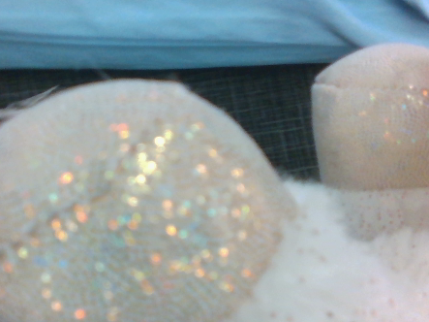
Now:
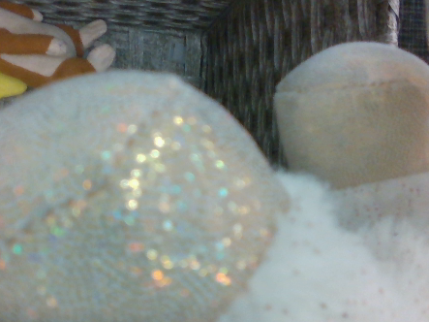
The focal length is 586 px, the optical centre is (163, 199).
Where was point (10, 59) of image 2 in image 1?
out of view
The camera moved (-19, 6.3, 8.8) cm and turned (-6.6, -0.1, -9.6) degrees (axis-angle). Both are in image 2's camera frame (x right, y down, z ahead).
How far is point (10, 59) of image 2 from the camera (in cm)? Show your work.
In image 1: out of view, so can't triangulate
Depth ≈ 46.5 cm
